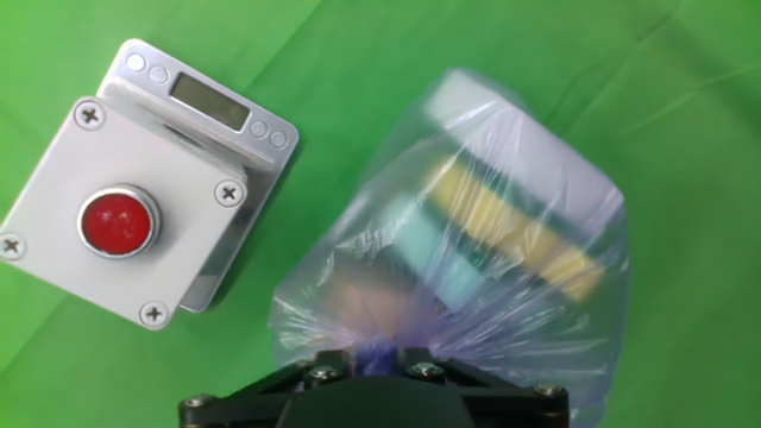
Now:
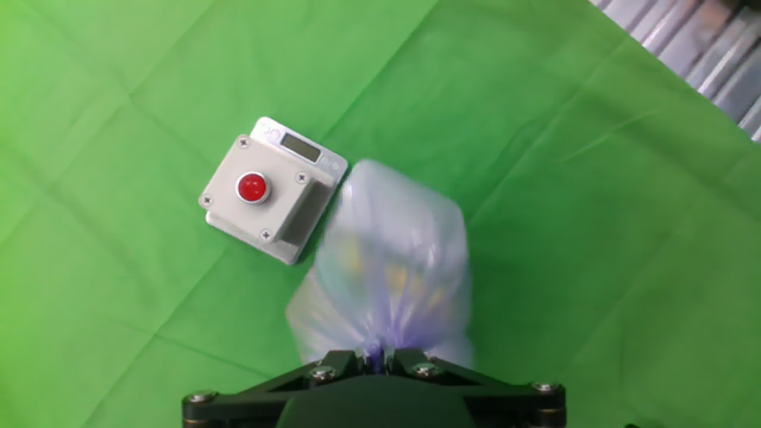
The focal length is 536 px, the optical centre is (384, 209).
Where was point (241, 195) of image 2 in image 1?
[93, 242]
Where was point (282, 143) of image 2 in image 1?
[172, 92]
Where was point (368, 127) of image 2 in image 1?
[333, 68]
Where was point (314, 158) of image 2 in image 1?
[237, 124]
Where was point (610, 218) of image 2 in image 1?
[679, 216]
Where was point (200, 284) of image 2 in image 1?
[27, 351]
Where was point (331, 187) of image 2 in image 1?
[271, 174]
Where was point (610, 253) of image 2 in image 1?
[673, 266]
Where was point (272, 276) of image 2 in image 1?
[165, 328]
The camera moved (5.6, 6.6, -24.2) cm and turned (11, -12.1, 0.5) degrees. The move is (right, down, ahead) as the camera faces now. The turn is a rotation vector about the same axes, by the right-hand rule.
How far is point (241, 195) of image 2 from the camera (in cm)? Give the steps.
Match in image 1: (93, 242)
Lens distortion: small
Corrected for the turn = (93, 242) rotated by (-11, 12.1, -0.5) degrees = (221, 343)
Disparity in y = 343 − 195 = 148 px
Pixels from centre = 343 − 209 = 134 px
Depth = (focal length × move down − pixels from centre × move ahead) ÷ disparity = (536 × 6.6 − 134 × (-24.2)) ÷ 148 = (3537.6 − (-3242.8)) ÷ 148 = 6780.4 ÷ 148 = 45.8 cm
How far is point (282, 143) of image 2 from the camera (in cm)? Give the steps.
Match in image 1: (172, 92)
Lens distortion: small
Corrected for the turn = (172, 92) rotated by (-11, 12.1, -0.5) degrees = (297, 202)
Disparity in y = 202 − 143 = 59 px
Pixels from centre = 202 − 209 = -7 px
Depth = (focal length × move down − pixels from centre × move ahead) ÷ disparity = (536 × 6.6 − (-7) × (-24.2)) ÷ 59 = (3537.6 − 169.4) ÷ 59 = 3368.2 ÷ 59 = 57.1 cm
